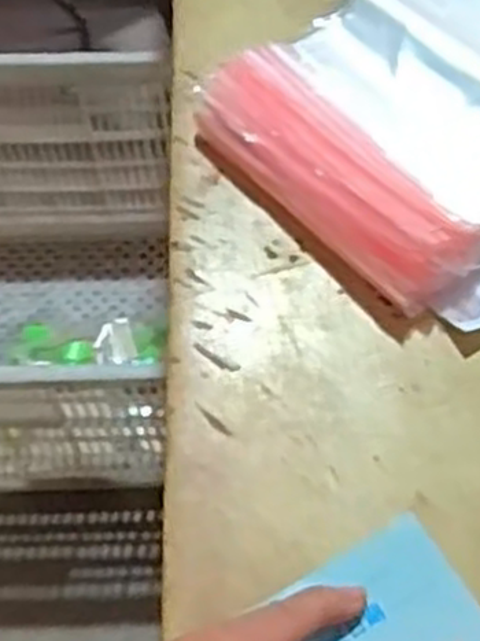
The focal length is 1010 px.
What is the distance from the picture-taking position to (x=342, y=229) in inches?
19.57

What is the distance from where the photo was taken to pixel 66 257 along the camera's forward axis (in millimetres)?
1476

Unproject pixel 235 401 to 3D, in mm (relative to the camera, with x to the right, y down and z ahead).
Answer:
(-2, 37, 469)

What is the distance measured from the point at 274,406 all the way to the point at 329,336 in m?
0.048

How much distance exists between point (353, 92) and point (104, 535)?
0.828 m

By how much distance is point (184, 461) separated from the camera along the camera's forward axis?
45.8 cm

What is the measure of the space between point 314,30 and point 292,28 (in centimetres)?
2.0

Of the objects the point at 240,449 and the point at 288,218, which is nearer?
the point at 240,449

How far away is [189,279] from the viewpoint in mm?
506

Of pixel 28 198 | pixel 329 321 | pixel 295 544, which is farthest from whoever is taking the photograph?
pixel 28 198

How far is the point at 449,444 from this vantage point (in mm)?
454

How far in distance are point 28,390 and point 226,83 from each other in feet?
1.790

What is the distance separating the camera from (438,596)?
418 millimetres

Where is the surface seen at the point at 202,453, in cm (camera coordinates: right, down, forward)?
(-1.7, 6.0, 45.7)

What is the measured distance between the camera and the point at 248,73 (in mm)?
537

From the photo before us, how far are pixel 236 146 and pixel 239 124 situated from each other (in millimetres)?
12

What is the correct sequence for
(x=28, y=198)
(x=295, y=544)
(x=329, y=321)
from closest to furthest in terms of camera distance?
(x=295, y=544), (x=329, y=321), (x=28, y=198)

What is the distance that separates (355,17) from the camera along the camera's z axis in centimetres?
58.4

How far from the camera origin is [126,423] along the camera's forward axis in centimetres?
109.5

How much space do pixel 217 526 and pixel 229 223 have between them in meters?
0.163

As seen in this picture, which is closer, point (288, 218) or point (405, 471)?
point (405, 471)

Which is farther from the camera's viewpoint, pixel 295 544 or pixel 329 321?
pixel 329 321

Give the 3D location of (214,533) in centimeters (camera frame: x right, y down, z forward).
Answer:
(-1.1, 9.2, 43.8)
